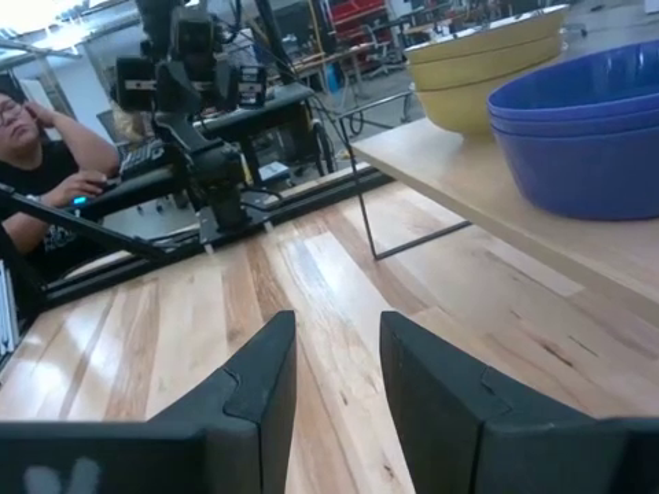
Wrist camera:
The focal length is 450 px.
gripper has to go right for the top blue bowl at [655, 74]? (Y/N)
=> Y.
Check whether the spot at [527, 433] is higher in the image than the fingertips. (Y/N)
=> N.
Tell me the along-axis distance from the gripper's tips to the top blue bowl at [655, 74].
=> 16.4cm forward.
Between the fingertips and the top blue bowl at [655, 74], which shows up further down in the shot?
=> The fingertips.
